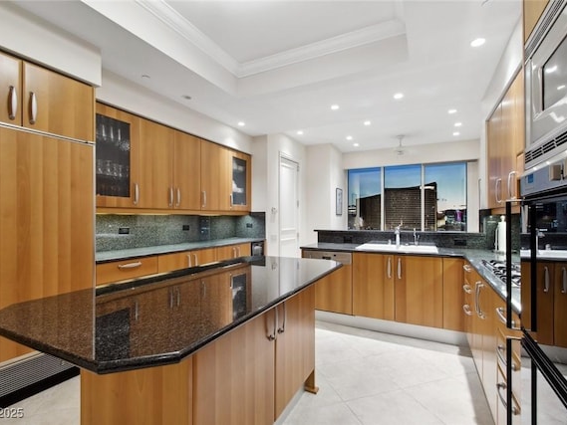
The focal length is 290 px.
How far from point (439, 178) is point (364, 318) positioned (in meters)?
4.46

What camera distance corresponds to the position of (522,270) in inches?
40.1

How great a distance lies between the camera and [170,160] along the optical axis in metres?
3.36

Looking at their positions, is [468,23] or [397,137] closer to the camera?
[468,23]

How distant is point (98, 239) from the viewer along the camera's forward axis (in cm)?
295

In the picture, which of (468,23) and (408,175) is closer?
(468,23)

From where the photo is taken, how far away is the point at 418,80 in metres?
2.80

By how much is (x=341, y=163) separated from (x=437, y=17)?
486 centimetres

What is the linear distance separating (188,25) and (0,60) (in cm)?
132

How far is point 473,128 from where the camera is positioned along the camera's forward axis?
16.3 ft

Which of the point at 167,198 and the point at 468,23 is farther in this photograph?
the point at 167,198

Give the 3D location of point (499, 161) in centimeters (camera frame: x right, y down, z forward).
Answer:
(180, -42, 237)

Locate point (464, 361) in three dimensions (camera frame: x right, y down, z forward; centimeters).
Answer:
(158, 130, 248)

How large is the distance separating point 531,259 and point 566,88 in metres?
0.52

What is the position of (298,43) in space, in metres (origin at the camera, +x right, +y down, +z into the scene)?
(0.14, -1.61, 2.72)

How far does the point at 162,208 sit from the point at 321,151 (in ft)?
12.1

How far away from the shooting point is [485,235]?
3.11m

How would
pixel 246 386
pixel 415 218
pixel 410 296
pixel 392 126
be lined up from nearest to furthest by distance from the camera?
pixel 246 386
pixel 410 296
pixel 392 126
pixel 415 218

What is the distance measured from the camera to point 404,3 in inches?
71.4

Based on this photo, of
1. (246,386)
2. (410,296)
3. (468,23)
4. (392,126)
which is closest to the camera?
(246,386)

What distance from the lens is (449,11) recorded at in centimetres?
185

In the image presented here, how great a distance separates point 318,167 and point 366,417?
4.75m

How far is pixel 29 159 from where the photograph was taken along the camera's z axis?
188 cm
